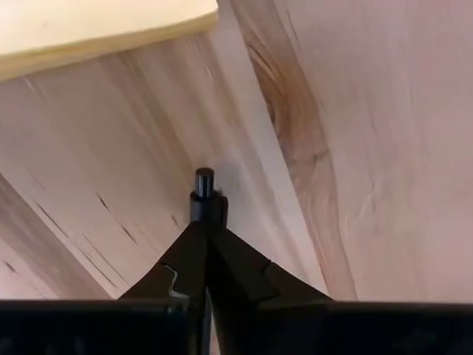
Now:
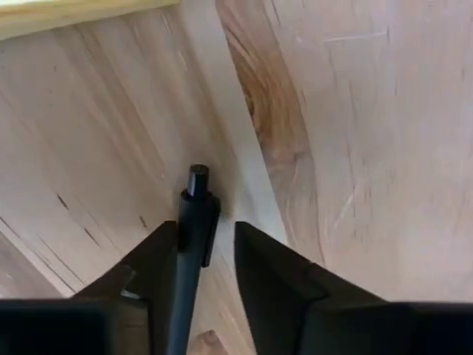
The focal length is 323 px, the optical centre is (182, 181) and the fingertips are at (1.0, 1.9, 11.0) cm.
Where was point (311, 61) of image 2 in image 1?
[328, 71]
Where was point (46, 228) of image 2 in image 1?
[89, 227]
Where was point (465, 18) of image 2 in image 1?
out of view
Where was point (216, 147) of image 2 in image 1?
[240, 151]
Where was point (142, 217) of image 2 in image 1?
[173, 216]
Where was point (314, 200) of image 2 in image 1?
[334, 199]
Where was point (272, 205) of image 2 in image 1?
[294, 204]
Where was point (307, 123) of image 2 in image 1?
[325, 127]
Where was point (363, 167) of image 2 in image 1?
[381, 167]
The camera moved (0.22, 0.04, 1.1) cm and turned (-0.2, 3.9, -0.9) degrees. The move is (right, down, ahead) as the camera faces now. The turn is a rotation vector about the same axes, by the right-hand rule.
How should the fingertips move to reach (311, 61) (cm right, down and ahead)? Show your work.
Match in image 1: (328, 71)
Lens distortion: small
With the camera's turn undone = (328, 71) rotated by (0.2, -3.9, 0.9) degrees = (304, 75)
Shift in y = 75 - 61 = 14 px
Pixels from centre = 75 - 181 = -106 px
Depth = (focal length · move down - pixels from centre · move ahead) / shift = (323 · 0.04 - (-106) · 1.1) / 14 = (12.92 - (-116.6)) / 14 = 129.52 / 14 = 9.3 cm
Right of the camera = (x - centre x) · depth / focal length = (311 - 182) · 9.3 / 323 = 3.7 cm
Down from the camera = (y - centre y) · depth / focal length = (61 - 181) · 9.3 / 323 = -3.5 cm
Offset = (right, down, depth) - fingertips = (3.7, -3.5, 9.3) - (1.0, 1.9, 11.0) = (2.7, -5.4, -1.7) cm
If I closed now, would that point be between the fingertips? no
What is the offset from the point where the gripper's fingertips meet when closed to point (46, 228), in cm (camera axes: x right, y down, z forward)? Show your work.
Match in image 1: (89, 227)
Lens distortion: small
With the camera's turn undone = (89, 227) rotated by (0.2, -3.9, 0.9) degrees = (64, 225)
Shift in x = 64 - 46 = 18 px
Pixels from centre = 64 - 182 = -118 px
Depth = (focal length · move right - pixels from centre · move ahead) / shift = (323 · 0.22 - (-118) · 1.1) / 18 = (71.06 - (-129.8)) / 18 = 200.86 / 18 = 11.2 cm
Right of the camera = (x - centre x) · depth / focal length = (46 - 182) · 11.2 / 323 = -4.7 cm
Down from the camera = (y - centre y) · depth / focal length = (228 - 181) · 11.2 / 323 = 1.6 cm
Offset = (right, down, depth) - fingertips = (-4.7, 1.6, 11.2) - (1.0, 1.9, 11.0) = (-5.7, -0.3, 0.2) cm
If I closed now, would that point be between the fingertips? no
